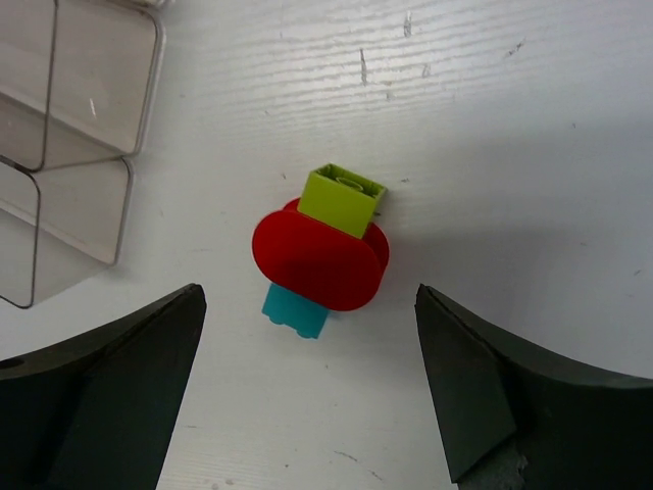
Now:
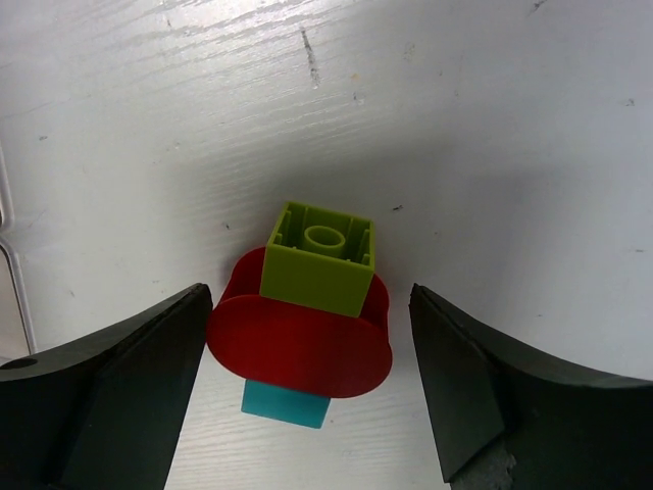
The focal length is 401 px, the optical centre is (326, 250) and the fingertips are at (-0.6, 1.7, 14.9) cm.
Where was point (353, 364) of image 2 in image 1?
[351, 279]
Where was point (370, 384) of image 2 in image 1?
[361, 300]
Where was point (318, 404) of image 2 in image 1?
[318, 314]
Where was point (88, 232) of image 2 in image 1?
[188, 166]
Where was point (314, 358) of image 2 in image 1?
[323, 269]
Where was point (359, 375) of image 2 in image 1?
[354, 289]
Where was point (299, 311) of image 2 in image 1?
[320, 226]
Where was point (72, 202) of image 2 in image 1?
[186, 143]
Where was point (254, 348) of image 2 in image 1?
[282, 254]
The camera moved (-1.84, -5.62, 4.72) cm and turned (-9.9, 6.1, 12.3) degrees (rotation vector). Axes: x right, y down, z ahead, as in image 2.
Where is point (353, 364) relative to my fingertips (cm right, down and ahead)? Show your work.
Same point in image 1: (351, 279)
Lens distortion: small
Without the rotation = (351, 279) rotated by (9.9, -6.1, -12.3) degrees = (307, 209)
Parallax in y = 209 - 364 = -155 px
Pixels from centre = 209 - 250 = -41 px
Depth = (focal length * move down - pixels from centre * move ahead) / parallax = (401 * (-5.62) - (-41) * 4.72) / (-155) = (-2253.62 - (-193.52)) / (-155) = -2060.1 / (-155) = 13.3 cm
Right of the camera = (x - centre x) * depth / focal length = (353 - 326) * 13.3 / 401 = 0.9 cm
Down from the camera = (y - centre y) * depth / focal length = (364 - 250) * 13.3 / 401 = 3.8 cm
Offset = (right, down, depth) - fingertips = (0.9, 3.8, 13.3) - (-0.6, 1.7, 14.9) = (1.5, 2.1, -1.6) cm
Would the fingertips close on that exact spot? maybe
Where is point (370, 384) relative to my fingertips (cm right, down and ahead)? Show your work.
Same point in image 1: (361, 300)
Lens distortion: small
Without the rotation = (361, 300) rotated by (9.9, -6.1, -12.3) degrees = (321, 227)
Parallax in y = 227 - 384 = -157 px
Pixels from centre = 227 - 250 = -23 px
Depth = (focal length * move down - pixels from centre * move ahead) / parallax = (401 * (-5.62) - (-23) * 4.72) / (-157) = (-2253.62 - (-108.56)) / (-157) = -2145.06 / (-157) = 13.7 cm
Right of the camera = (x - centre x) * depth / focal length = (370 - 326) * 13.7 / 401 = 1.5 cm
Down from the camera = (y - centre y) * depth / focal length = (384 - 250) * 13.7 / 401 = 4.6 cm
Offset = (right, down, depth) - fingertips = (1.5, 4.6, 13.7) - (-0.6, 1.7, 14.9) = (2.1, 2.9, -1.2) cm
Would the fingertips close on that exact spot? maybe
